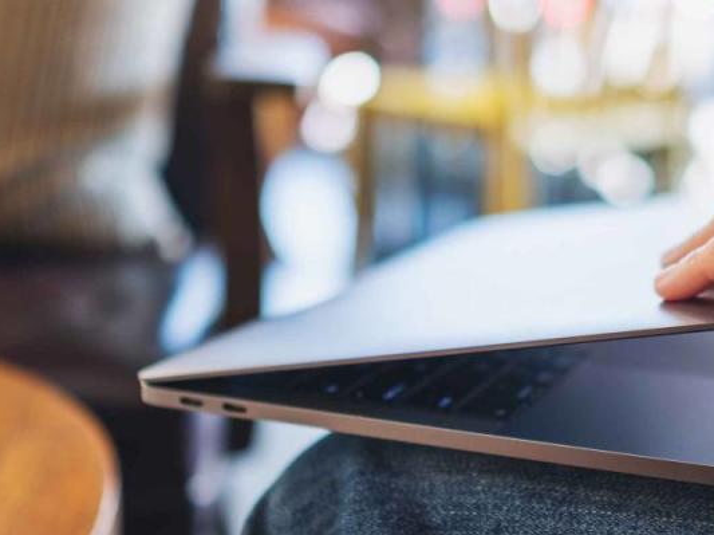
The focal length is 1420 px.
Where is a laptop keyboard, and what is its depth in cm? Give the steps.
Position in the image: (442, 382)
Edge pixels: (287, 388), (579, 358)
Span in the image = √((579 − 287)² + (388 − 358)²) = 294 px
Actual span ≈ 8.7 cm
Distance from the camera = focal length × actual span ÷ span in the image = 1420 × 8.7 ÷ 294 = 42.0 cm
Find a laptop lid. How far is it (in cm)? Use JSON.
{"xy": [509, 296], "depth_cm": 45.1}
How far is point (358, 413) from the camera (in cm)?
38.9
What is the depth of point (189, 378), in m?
0.405
